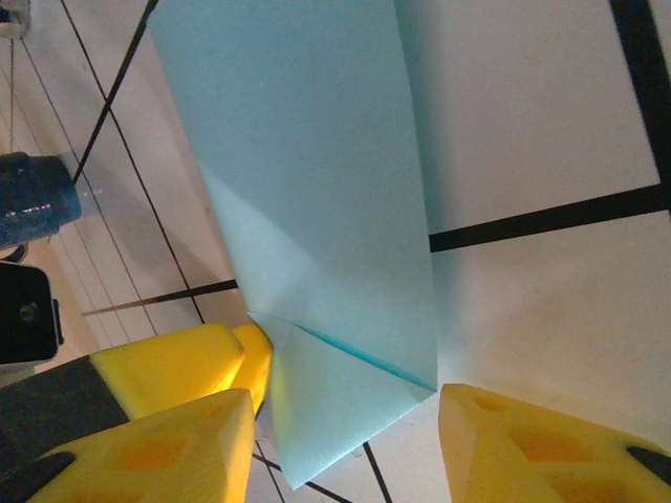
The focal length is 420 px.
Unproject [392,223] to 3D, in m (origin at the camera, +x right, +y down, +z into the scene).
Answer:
(0.013, -0.008, 0.097)

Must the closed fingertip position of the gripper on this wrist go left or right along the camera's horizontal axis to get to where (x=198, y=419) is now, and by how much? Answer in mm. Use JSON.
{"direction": "left", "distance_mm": 27}

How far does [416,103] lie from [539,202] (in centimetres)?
3.0

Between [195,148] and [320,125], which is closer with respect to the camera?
[320,125]

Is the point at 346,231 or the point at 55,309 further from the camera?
the point at 55,309

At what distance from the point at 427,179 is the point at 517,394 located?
0.165 feet

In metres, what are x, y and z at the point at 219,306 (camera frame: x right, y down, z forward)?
(-0.053, 0.023, 0.191)

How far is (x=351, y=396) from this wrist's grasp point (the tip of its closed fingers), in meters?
0.040

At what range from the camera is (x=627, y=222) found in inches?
2.48

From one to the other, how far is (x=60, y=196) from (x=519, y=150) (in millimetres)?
330

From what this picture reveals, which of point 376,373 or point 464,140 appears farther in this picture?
point 376,373

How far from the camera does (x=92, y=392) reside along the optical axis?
0.112 meters

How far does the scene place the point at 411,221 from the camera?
93 mm

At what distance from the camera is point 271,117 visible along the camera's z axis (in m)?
0.115

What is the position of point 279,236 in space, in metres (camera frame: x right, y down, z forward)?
(-0.018, -0.006, 0.132)

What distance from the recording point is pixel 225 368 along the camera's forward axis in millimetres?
127

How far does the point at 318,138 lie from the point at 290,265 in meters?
0.045

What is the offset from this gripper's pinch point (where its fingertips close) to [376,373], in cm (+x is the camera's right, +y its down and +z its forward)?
(1.0, 0.0, 2.6)

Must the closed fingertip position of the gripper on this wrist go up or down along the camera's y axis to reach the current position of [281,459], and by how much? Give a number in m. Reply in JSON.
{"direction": "down", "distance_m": 0.057}

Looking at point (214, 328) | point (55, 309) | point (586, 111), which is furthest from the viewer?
point (55, 309)

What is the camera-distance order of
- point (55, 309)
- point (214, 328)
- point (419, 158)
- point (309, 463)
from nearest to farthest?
point (419, 158), point (214, 328), point (309, 463), point (55, 309)

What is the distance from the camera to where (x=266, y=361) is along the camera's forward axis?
0.165 meters

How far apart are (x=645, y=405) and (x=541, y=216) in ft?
0.122

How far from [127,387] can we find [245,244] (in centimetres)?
6.0

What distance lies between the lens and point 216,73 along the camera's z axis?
125 millimetres

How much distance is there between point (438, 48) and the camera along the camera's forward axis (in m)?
0.074

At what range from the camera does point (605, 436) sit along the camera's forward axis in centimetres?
6.6
